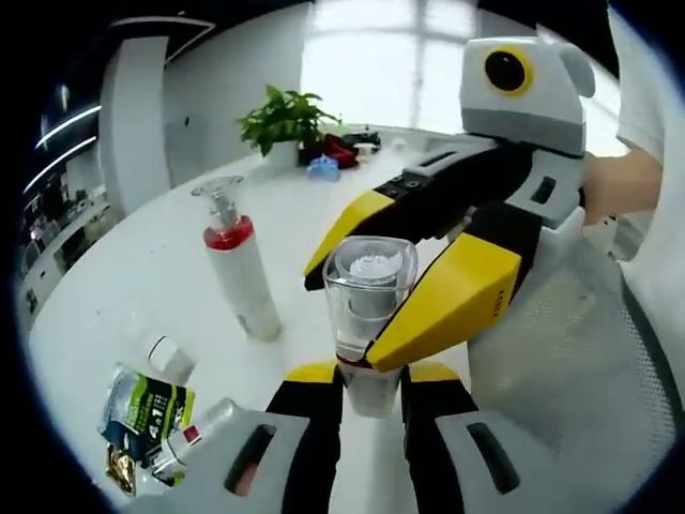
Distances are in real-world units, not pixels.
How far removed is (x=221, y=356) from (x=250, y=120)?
90.3 cm

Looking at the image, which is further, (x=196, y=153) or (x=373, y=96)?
(x=196, y=153)

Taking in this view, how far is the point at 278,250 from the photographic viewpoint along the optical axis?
1.195 ft

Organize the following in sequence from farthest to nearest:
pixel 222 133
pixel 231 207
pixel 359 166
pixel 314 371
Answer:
pixel 222 133 → pixel 359 166 → pixel 231 207 → pixel 314 371

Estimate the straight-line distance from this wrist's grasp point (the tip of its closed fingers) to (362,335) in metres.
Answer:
0.057

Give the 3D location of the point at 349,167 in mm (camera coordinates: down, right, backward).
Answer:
(-390, -60, -864)

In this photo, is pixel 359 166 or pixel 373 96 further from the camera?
pixel 373 96

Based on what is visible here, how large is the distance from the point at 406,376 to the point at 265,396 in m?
0.153

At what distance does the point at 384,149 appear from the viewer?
147.3 cm

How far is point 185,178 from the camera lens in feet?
7.394

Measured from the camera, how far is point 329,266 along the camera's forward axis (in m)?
0.072

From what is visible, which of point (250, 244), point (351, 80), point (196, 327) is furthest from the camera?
point (351, 80)

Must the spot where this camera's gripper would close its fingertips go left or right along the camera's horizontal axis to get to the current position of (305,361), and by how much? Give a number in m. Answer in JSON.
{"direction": "left", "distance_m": 0.056}

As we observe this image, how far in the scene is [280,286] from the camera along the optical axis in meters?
0.294

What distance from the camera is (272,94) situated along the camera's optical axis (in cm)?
68.3

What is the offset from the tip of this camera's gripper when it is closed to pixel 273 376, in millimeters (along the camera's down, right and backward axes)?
(59, -86, -64)

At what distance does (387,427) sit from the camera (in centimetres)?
15.6

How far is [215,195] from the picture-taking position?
0.436 ft

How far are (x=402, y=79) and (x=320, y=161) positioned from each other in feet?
5.395

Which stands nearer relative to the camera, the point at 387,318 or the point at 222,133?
the point at 387,318

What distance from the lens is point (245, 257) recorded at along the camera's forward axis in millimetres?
164

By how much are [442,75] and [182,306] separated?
92.45 inches

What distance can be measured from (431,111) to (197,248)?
213.1 centimetres

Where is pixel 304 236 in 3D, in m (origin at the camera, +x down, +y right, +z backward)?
(-0.051, -0.110, -0.406)

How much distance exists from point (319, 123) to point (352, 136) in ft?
1.545

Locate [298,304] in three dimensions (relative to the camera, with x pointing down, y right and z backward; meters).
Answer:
(0.051, -0.082, -0.269)

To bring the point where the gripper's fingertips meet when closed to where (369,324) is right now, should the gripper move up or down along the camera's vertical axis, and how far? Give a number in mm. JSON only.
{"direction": "up", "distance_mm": 31}
